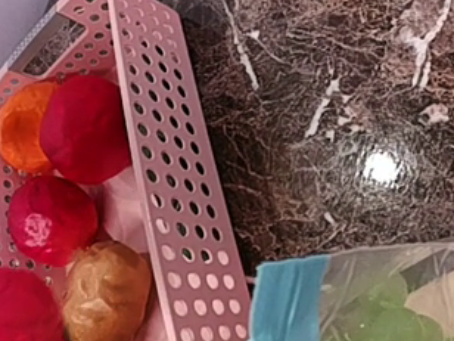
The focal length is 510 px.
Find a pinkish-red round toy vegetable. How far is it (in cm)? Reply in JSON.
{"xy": [84, 139], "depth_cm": 33.6}
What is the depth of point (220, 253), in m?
0.299
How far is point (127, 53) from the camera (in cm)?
29.9
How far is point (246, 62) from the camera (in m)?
0.339
